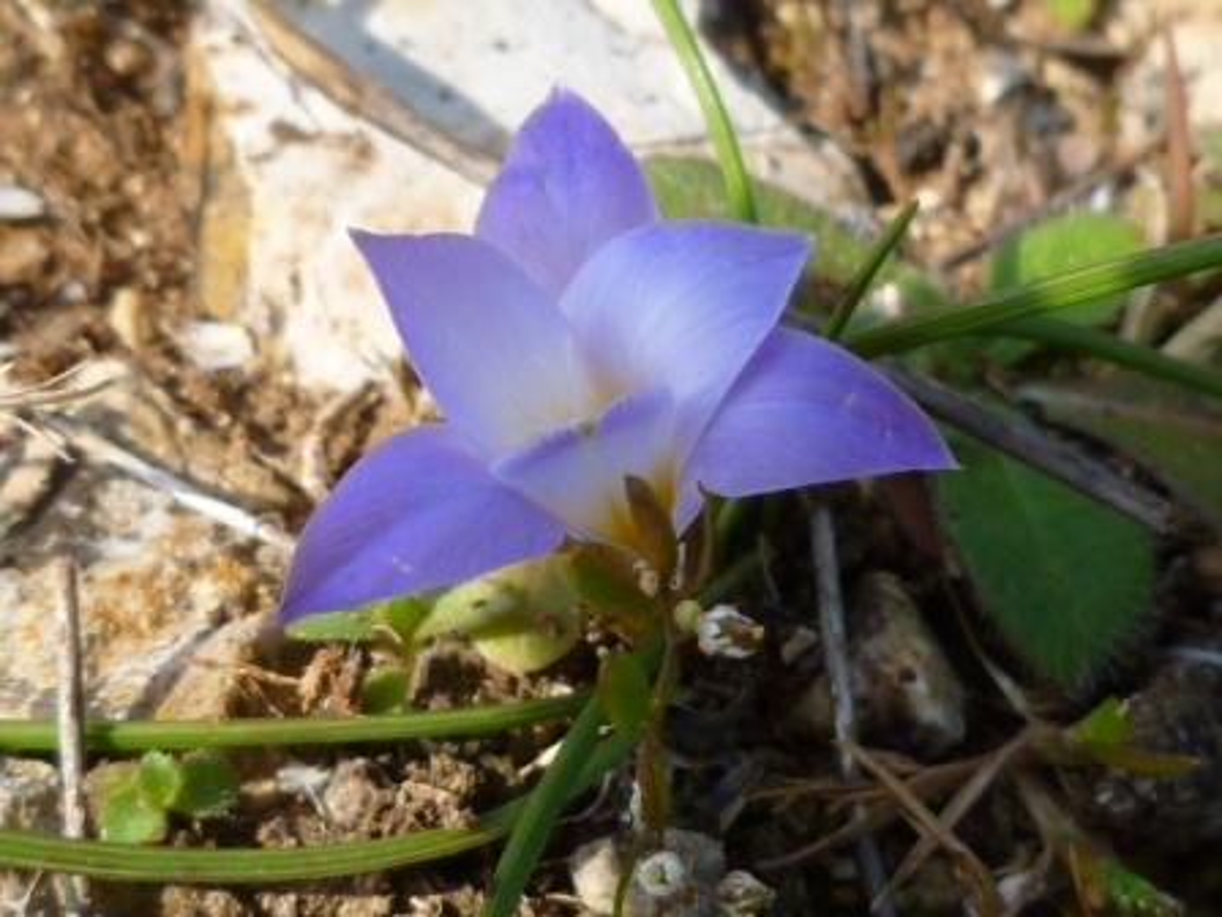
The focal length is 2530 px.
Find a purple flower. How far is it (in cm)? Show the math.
Position in the image: (587, 375)
Edge pixels: (304, 533), (784, 304)
Size in the image = sqrt((784 - 304)^2 + (533 - 304)^2) = 532 px
Real size ≈ 2.4 cm
Depth = focal length * real size / size in the image = 2530 * 2.4 / 532 = 11.4 cm
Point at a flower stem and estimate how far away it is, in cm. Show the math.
Position in the image: (656, 743)
Edge pixels: (647, 841), (669, 615)
Size in the image = sqrt((669 - 647)^2 + (841 - 615)^2) = 227 px
Real size ≈ 1.1 cm
Depth = focal length * real size / size in the image = 2530 * 1.1 / 227 = 12.3 cm
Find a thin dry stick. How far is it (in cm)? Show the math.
Position in the image: (1037, 451)
Edge pixels: (885, 369), (1171, 519)
Size in the image = sqrt((1171 - 885)^2 + (519 - 369)^2) = 323 px
Real size ≈ 1.8 cm
Depth = focal length * real size / size in the image = 2530 * 1.8 / 323 = 14.1 cm
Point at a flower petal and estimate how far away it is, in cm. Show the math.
Position in the image: (410, 525)
Edge pixels: (293, 563), (514, 492)
Size in the image = sqrt((514 - 293)^2 + (563 - 492)^2) = 232 px
Real size ≈ 1.0 cm
Depth = focal length * real size / size in the image = 2530 * 1.0 / 232 = 10.9 cm
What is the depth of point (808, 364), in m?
0.113
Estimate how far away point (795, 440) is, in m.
0.111
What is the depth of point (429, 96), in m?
0.167
